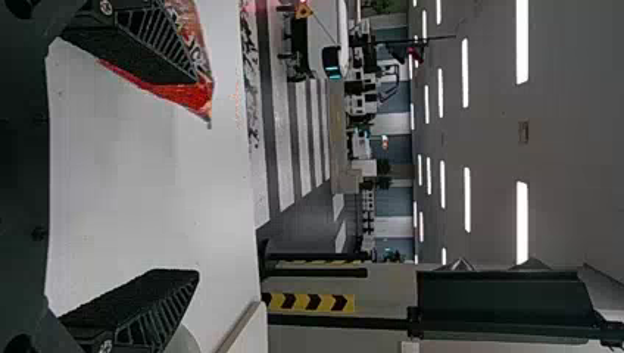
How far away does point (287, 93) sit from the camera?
3699 mm

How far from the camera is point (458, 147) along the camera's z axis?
22.295 feet

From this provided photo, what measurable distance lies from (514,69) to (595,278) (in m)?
2.594

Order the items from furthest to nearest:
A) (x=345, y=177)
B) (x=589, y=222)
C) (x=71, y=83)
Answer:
(x=345, y=177)
(x=589, y=222)
(x=71, y=83)

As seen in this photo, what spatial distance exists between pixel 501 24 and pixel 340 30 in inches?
96.43

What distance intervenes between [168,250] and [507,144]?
185.19 inches

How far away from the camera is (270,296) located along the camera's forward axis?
2426mm

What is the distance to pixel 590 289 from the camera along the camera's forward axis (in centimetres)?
224.1

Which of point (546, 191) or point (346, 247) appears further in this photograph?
point (346, 247)

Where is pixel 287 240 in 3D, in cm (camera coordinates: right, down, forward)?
(-32.0, 71.5, 349.6)

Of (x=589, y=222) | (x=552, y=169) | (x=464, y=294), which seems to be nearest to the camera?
(x=464, y=294)

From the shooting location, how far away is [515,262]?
13.118ft

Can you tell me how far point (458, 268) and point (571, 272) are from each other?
48.4 cm

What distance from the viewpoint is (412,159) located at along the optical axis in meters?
10.576

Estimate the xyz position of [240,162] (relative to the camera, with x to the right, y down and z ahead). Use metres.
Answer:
(-0.143, -0.024, 0.600)

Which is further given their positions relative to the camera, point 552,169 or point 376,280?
point 552,169

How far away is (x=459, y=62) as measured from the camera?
6.388 metres

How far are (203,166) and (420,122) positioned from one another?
10.117m

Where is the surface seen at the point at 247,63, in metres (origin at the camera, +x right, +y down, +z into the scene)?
(-0.558, -0.900, 2.579)

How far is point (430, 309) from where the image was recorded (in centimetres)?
150.5

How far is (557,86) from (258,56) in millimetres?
2809

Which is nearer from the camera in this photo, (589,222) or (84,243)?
(84,243)

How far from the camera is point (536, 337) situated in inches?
56.04
